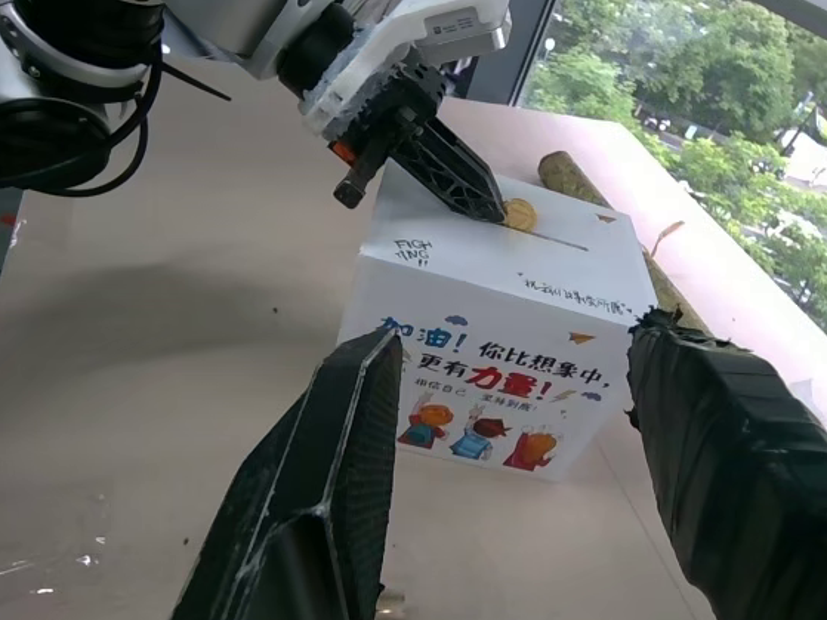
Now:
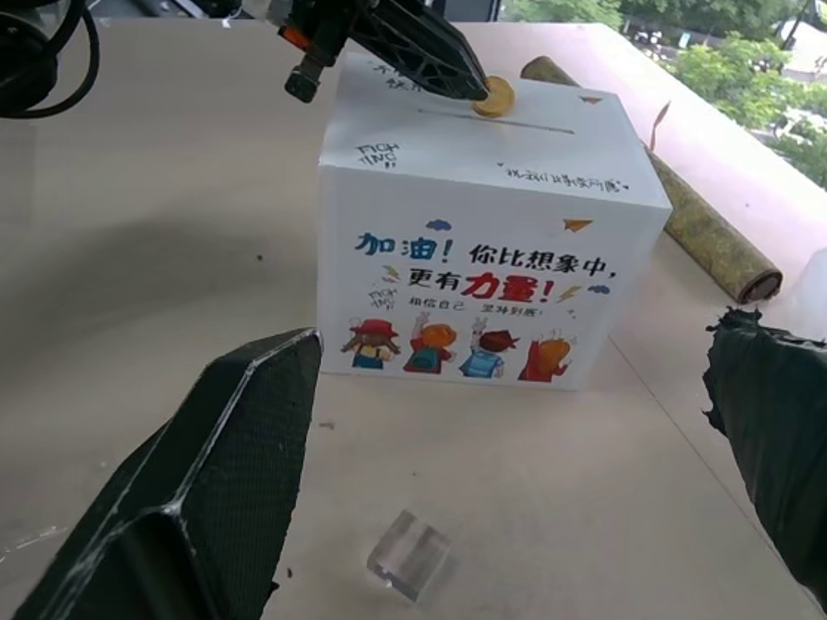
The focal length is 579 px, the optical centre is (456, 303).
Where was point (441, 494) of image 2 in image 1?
[420, 569]
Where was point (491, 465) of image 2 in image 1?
[469, 546]
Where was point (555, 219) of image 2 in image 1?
[562, 331]
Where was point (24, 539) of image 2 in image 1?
[23, 565]
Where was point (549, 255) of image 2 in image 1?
[551, 360]
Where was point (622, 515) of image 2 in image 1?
[585, 611]
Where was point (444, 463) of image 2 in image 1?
[426, 539]
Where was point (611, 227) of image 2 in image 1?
[611, 344]
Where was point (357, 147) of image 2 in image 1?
[395, 240]
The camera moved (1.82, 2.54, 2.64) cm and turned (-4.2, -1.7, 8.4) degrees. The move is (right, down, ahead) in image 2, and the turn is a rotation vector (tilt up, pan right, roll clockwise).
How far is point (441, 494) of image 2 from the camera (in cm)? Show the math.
Same point in image 1: (420, 569)
Lens distortion: small
Without the rotation = (420, 569) rotated by (4.2, 1.7, -8.4) degrees = (473, 520)
Disparity in x = 473 - 441 = 32 px
Pixels from centre = 473 - 456 = 17 px
Depth = (focal length * move right - pixels from centre * move ahead) / disparity = (579 * 1.82 - 17 * 2.64) / 32 = (1053.78 - 44.88) / 32 = 1008.9 / 32 = 31.5 cm
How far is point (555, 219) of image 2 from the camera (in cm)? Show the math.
Same point in image 1: (562, 331)
Lens distortion: small
Without the rotation = (562, 331) rotated by (4.2, 1.7, -8.4) degrees = (580, 272)
Disparity in y = 272 - 219 = 53 px
Pixels from centre = 272 - 303 = -31 px
Depth = (focal length * move down - pixels from centre * move ahead) / disparity = (579 * 2.54 - (-31) * 2.64) / 53 = (1470.66 - (-81.84)) / 53 = 1552.5 / 53 = 29.3 cm
